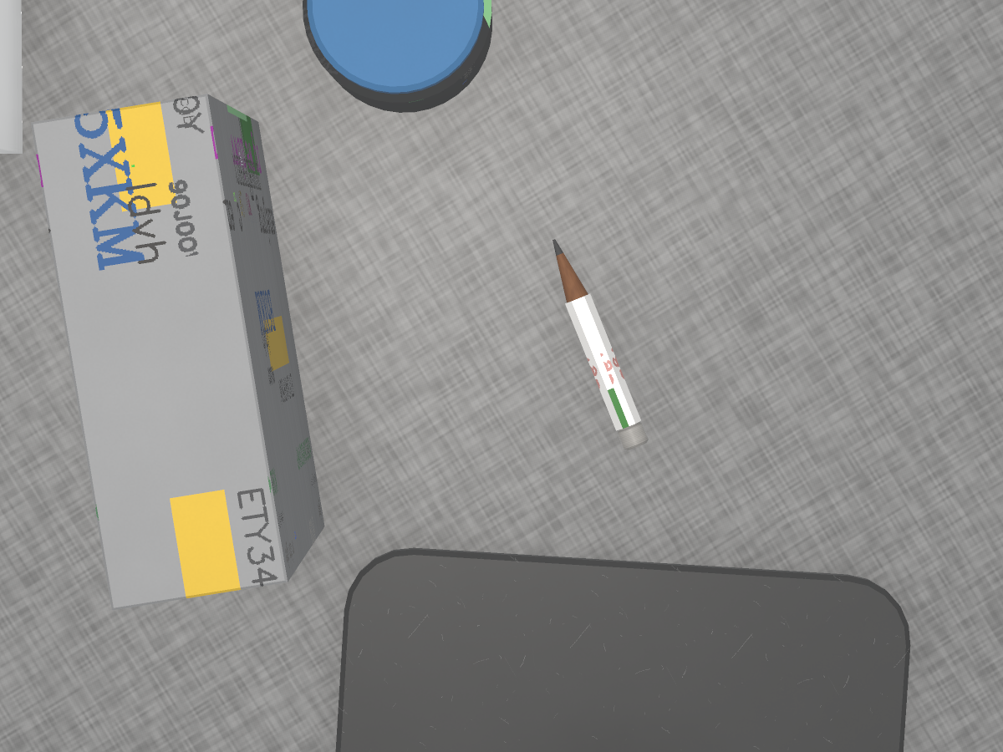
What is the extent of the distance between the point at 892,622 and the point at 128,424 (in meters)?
0.35

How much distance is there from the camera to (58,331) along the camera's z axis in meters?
1.23

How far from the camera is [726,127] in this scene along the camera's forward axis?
1.23 m

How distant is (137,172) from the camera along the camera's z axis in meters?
1.01

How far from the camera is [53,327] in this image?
1.23 metres

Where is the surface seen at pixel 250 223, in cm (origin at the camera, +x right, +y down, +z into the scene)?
(-8.8, -5.3, 110.5)

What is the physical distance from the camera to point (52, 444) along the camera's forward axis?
1.23m

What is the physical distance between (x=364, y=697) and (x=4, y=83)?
272mm

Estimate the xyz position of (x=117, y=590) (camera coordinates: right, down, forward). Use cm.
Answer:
(-12.4, 6.9, 102.0)

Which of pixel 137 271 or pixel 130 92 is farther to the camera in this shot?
pixel 130 92

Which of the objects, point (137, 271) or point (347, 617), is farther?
point (347, 617)

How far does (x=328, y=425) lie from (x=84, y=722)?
150mm

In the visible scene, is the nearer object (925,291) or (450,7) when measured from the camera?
(450,7)

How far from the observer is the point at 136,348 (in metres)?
1.02

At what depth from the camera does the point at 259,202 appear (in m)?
1.16

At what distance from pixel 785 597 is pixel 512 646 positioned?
10.7cm

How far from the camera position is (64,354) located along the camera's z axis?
1230 millimetres
